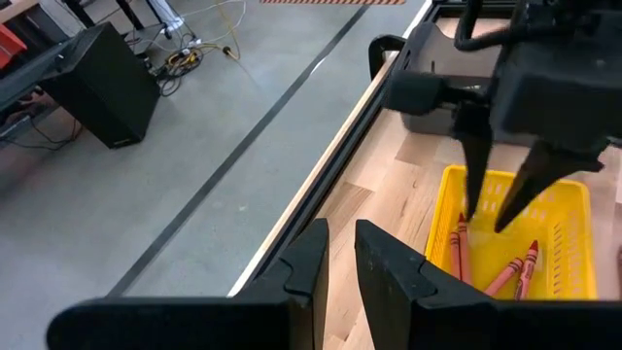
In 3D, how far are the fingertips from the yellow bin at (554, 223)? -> 27.7 centimeters
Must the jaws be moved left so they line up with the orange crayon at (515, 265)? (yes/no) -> No
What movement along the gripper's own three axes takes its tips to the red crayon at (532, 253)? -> Right 18.8 centimeters, down 10.6 centimeters and forward 14.7 centimeters
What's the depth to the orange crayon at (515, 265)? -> 28.1 centimeters
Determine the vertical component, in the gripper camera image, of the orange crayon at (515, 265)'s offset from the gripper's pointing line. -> Down 11.5 centimeters
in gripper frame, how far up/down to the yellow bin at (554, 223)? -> Down 8.2 centimeters
